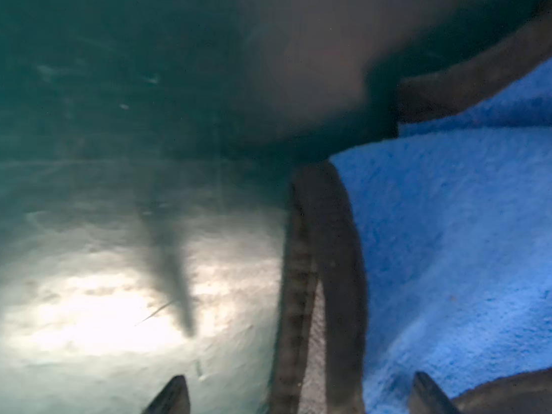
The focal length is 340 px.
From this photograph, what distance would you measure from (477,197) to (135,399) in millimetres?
121

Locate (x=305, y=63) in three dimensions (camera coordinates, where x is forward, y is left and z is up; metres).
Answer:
(0.084, -0.008, 0.033)

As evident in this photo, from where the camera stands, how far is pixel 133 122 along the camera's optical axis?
8.3cm

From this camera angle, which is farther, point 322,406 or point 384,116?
point 322,406

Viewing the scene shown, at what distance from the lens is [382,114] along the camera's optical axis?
0.093 metres

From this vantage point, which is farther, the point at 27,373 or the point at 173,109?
the point at 27,373

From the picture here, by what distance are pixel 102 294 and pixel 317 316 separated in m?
0.067

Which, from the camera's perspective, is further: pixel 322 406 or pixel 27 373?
pixel 322 406

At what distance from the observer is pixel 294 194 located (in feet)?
0.311

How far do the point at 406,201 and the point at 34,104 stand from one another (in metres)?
0.089

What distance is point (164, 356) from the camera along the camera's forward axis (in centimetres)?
11.0

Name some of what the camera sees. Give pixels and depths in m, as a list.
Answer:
- cloth [538, 249]: 0.094 m

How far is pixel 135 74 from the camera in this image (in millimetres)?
79

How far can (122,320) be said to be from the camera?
4.01 inches

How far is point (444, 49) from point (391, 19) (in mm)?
18

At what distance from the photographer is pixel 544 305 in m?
0.108

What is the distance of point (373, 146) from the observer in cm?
8.7

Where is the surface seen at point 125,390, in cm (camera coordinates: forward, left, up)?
(11.2, 4.9, -5.6)
